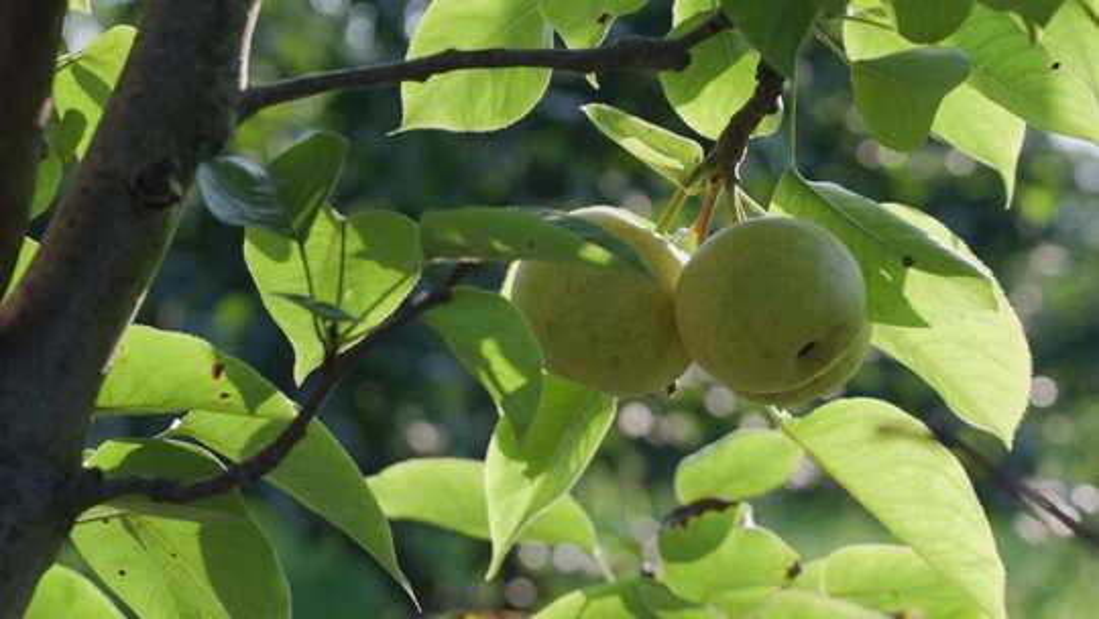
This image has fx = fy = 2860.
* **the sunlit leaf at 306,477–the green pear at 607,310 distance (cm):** 11.0
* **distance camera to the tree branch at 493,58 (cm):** 82.1
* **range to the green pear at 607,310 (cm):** 89.9
